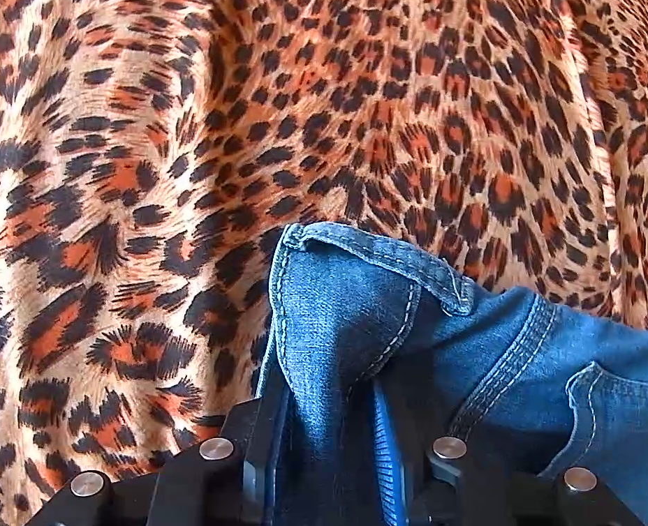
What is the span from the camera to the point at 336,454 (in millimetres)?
100

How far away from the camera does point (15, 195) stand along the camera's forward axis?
12.6 centimetres

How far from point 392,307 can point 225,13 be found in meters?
0.127

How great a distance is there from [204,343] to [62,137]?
92 mm

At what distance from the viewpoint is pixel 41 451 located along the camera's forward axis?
12.8 centimetres

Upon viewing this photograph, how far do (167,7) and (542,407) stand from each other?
0.199 metres

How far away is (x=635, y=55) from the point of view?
0.203 meters

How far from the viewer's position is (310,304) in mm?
103

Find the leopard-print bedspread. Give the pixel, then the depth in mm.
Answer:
(322,25), 153 mm

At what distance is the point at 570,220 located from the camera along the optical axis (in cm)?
18.0

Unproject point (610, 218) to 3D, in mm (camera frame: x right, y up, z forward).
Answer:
(145, 22, 182)

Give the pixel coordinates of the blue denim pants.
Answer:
(567, 395)

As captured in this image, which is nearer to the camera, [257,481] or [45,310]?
[257,481]

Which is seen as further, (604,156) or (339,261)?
(604,156)

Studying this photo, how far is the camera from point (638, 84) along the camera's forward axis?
0.664 ft

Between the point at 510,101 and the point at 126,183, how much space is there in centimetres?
16.4

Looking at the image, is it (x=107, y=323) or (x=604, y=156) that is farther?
(x=604, y=156)

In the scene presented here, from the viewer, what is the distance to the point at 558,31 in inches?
7.22

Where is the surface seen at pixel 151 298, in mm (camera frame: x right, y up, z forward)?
(-59, -12, 139)
